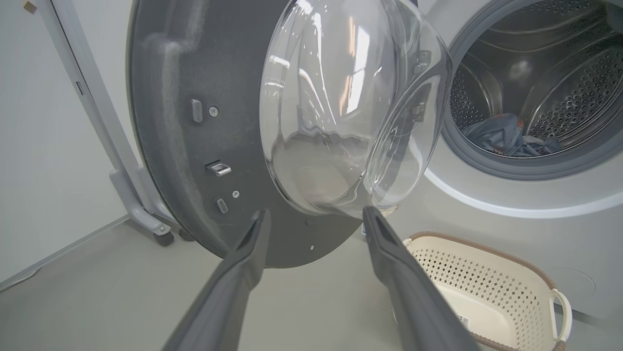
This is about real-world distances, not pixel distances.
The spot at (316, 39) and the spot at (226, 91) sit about 8.9 cm from each other.
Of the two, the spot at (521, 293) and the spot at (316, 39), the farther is the spot at (521, 293).
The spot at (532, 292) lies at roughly 47.2 cm from the camera.
